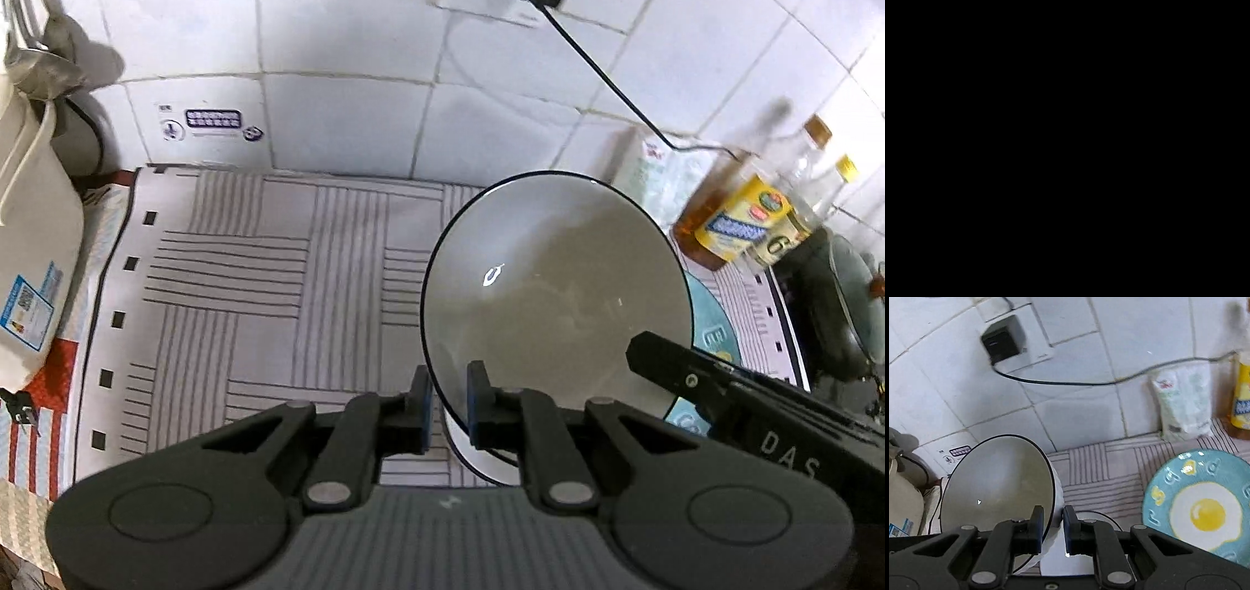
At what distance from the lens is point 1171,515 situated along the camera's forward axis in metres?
0.291

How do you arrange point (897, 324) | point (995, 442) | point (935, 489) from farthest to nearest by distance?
1. point (935, 489)
2. point (897, 324)
3. point (995, 442)

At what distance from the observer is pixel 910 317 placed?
26.0 cm

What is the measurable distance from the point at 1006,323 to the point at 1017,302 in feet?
0.207

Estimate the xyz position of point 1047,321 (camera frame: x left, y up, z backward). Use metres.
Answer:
(0.029, 0.176, -0.296)

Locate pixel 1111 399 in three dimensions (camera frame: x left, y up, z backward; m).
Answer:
(-0.074, 0.078, -0.397)

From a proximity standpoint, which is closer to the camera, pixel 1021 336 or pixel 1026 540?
pixel 1026 540

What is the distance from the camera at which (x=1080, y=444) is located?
0.473 metres

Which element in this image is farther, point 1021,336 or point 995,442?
point 1021,336

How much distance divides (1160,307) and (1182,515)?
0.984ft

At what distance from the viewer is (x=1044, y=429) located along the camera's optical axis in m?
0.445

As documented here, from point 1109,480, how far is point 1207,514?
17.9 cm

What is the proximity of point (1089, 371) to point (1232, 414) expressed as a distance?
10.67 inches

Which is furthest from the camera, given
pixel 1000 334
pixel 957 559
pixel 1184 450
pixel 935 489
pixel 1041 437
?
pixel 935 489

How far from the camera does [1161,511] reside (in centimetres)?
29.7

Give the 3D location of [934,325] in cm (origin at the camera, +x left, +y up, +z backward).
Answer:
(20.5, 19.1, -27.9)

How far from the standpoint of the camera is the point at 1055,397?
39.3 centimetres

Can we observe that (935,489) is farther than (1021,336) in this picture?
Yes

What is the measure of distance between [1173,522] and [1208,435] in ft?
0.664

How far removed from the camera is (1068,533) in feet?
0.322

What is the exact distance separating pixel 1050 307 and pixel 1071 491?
0.304 m

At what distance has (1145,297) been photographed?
0.873ft

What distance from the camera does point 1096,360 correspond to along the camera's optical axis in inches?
13.53
